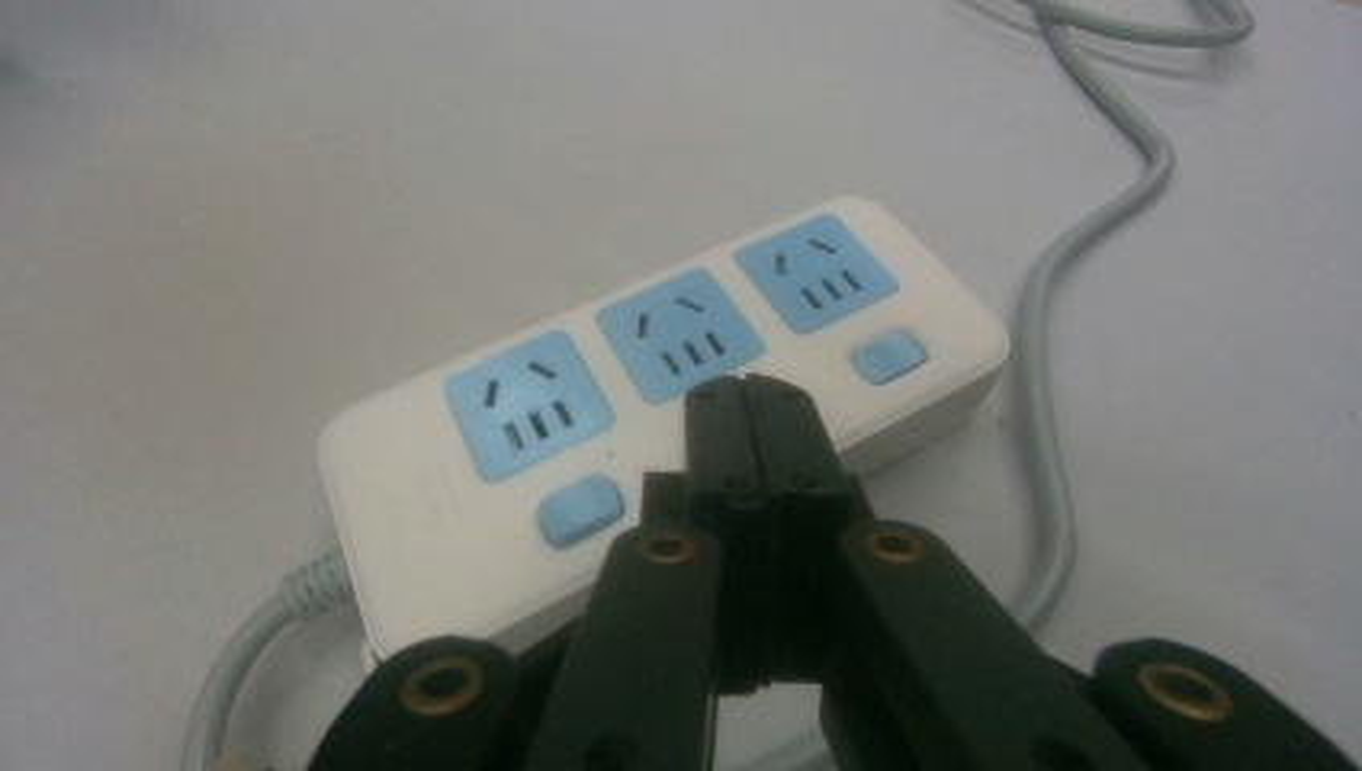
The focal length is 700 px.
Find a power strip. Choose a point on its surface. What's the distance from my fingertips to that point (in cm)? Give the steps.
Where the fingertips would meet: at (735, 426), depth ≈ 11.2 cm
Power strip: at (483, 464), depth ≈ 16.1 cm
Forward = object depth - fingertip depth = 16.1 - 11.2 = 4.9 cm
Right of the fingertips ≈ -5.4 cm
Down from the fingertips ≈ 1.2 cm
Total distance = sqrt(forward^2 + right^2 + down^2) = sqrt(4.9^2 + (-5.4)^2 + 1.2^2) = 7.4 cm
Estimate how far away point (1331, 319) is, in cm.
21.3
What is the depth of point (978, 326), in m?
0.18
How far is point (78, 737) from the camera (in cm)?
15.9
